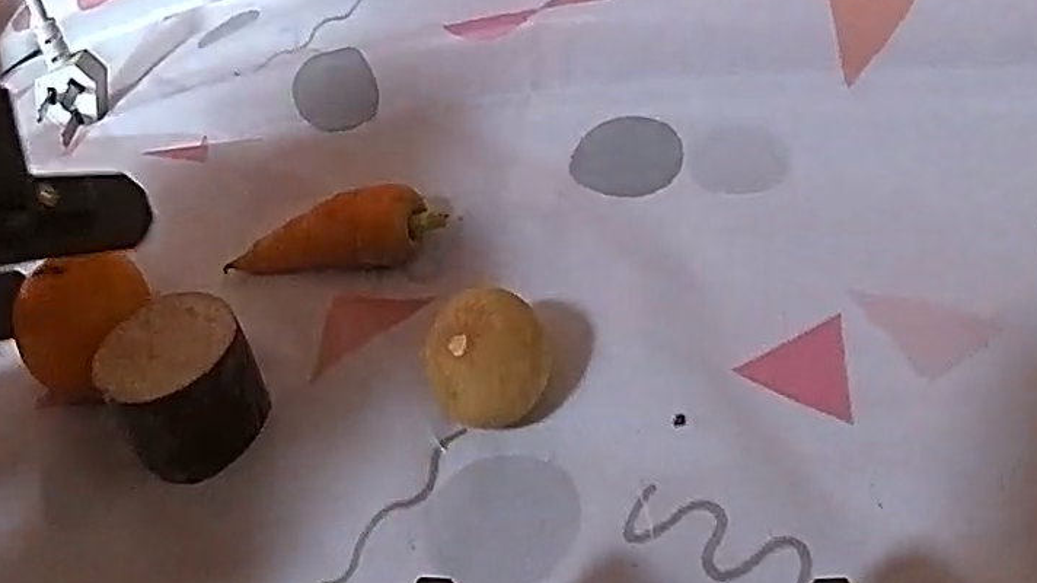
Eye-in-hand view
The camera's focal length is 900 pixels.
Operator: If things can only be pushed rightward in the camera's view, which of the dark chunk or the round tan fruit at (491, 357) should be pushed to widen the gap between them?
Robot: the round tan fruit
Operator: To move the orange at (76, 321) away from the middle of the image, do I slide it right or left?
Robot: left
Operator: Knock the dark chunk into the round tan fruit at (491, 357): which way does the round tan fruit at (491, 357) go on camera, right or left?
Robot: right
